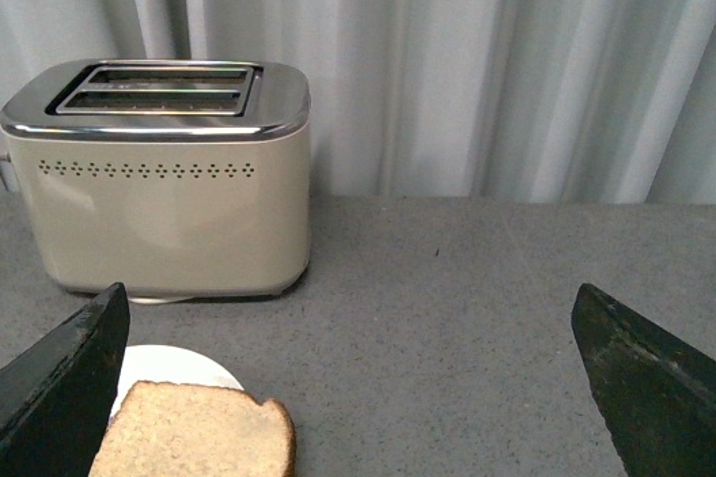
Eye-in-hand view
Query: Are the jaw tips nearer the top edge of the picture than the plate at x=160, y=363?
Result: Yes.
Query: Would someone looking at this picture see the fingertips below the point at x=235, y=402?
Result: No.
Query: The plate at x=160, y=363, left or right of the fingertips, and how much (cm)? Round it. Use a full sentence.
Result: To line the gripper up with the plate at x=160, y=363, it needs to move 11 cm left.
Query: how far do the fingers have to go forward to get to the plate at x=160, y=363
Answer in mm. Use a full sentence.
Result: The approach depth from the fingertips to the plate at x=160, y=363 is about 215 mm.
